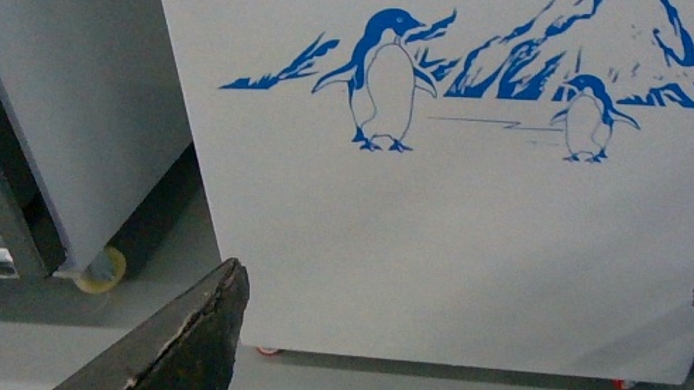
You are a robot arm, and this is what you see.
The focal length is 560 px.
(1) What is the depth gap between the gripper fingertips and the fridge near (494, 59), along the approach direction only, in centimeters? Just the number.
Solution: 32.9
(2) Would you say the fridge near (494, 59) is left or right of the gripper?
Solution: right
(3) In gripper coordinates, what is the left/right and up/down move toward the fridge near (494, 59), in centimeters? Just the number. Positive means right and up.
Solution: (4.8, -7.3)
